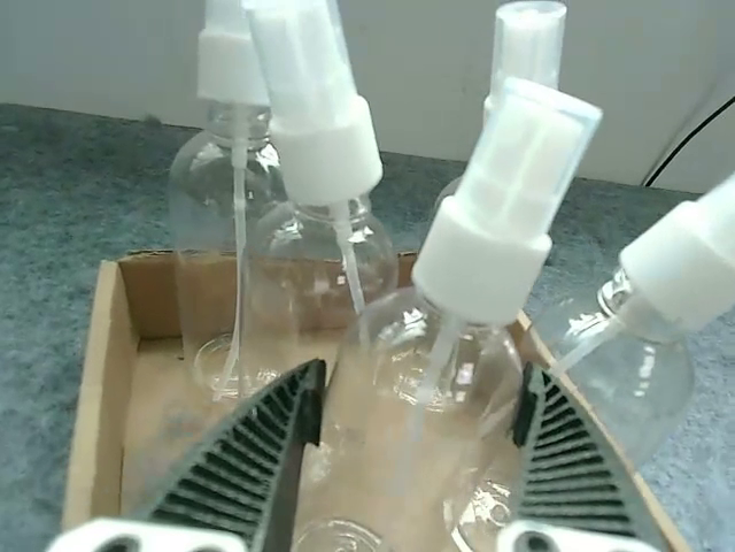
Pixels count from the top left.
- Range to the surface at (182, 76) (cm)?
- That's 34.5 cm.
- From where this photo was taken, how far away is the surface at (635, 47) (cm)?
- Approximately 38.0 cm.
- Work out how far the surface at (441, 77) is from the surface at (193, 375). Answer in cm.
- Straight line: 27.8 cm.
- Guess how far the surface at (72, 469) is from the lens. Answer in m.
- It's roughly 0.124 m from the lens.
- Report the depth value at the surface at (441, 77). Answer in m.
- 0.374 m, roughly.
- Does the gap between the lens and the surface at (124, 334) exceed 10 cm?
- Yes
